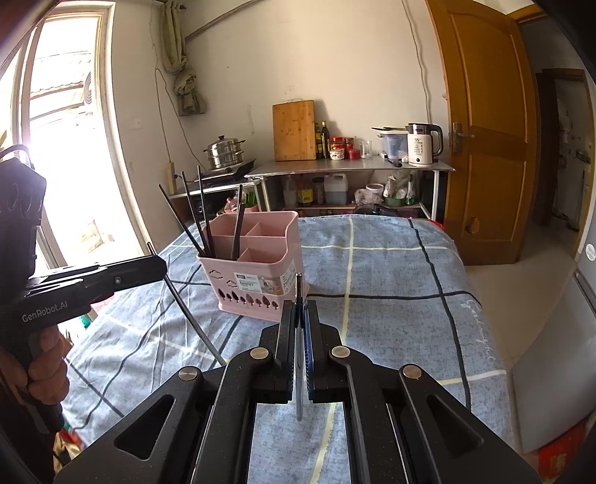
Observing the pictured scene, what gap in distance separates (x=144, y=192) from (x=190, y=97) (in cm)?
85.1

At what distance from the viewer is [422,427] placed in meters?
0.040

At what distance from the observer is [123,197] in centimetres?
113.5

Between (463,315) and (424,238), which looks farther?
(424,238)

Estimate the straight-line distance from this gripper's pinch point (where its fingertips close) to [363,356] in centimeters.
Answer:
5.9

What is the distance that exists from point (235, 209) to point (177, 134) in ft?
2.640

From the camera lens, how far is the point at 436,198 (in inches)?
42.52

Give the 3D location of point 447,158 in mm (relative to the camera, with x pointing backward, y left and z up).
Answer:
(-1066, -896, 542)

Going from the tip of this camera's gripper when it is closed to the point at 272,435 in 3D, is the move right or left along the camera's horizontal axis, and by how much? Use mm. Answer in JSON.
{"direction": "left", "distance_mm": 27}

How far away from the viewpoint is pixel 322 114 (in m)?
1.388

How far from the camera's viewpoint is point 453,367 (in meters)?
0.205

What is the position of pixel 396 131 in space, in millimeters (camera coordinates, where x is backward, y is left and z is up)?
(-1126, -587, 697)

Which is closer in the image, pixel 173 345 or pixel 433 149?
pixel 173 345

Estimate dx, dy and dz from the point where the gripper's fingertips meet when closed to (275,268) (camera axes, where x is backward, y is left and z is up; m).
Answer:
(-0.156, 0.027, 0.014)

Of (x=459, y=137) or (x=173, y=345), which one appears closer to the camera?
(x=173, y=345)

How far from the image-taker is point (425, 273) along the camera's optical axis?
1.200 ft

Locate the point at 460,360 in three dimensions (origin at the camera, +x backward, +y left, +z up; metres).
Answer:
(-0.208, -0.207, -0.140)

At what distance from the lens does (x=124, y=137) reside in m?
0.985

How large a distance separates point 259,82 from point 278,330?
1795mm

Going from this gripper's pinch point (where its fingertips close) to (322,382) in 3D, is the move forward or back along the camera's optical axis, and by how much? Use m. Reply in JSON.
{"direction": "back", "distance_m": 0.061}

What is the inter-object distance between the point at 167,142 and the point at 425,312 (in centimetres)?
175.0

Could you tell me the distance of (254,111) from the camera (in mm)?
1471

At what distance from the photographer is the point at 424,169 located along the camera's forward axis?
98.7cm

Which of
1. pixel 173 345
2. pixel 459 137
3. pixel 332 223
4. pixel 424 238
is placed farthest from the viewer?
pixel 459 137

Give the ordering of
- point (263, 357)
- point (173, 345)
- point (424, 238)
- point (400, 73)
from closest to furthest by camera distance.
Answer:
point (263, 357), point (173, 345), point (424, 238), point (400, 73)

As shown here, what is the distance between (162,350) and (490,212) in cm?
174.3

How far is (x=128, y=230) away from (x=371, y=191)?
1.686 m
